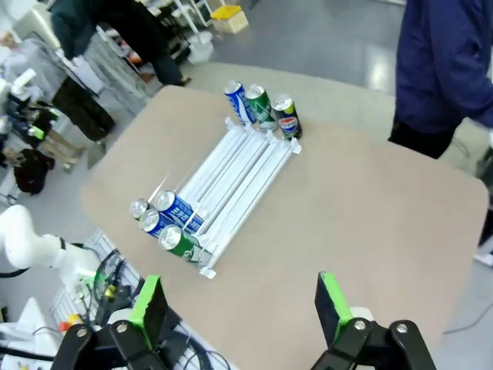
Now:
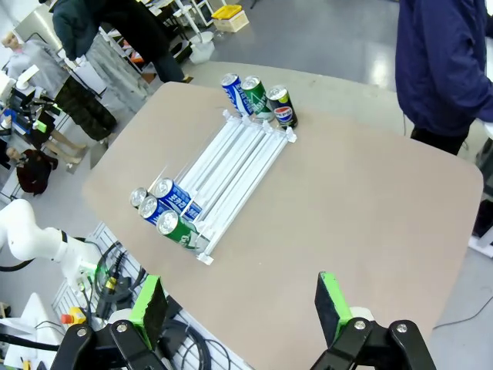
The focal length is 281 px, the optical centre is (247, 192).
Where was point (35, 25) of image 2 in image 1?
[33, 24]
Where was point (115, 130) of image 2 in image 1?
[113, 132]
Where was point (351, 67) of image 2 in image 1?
[351, 70]
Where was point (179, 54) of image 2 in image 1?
[178, 55]
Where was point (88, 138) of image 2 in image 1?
[86, 138]
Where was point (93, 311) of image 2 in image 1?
[92, 318]
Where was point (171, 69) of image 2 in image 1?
[169, 70]
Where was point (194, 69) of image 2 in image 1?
[193, 70]
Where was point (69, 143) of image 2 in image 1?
[66, 143]
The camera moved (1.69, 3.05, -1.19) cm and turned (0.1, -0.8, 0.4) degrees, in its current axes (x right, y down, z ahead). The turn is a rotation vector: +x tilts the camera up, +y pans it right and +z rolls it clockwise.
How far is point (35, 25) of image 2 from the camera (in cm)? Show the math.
Match in image 1: (33, 24)
Lens distortion: too large to triangulate
Depth ≈ 274.4 cm
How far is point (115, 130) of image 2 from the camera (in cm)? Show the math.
Match in image 1: (113, 132)
Lens distortion: too large to triangulate
Depth ≈ 282.2 cm
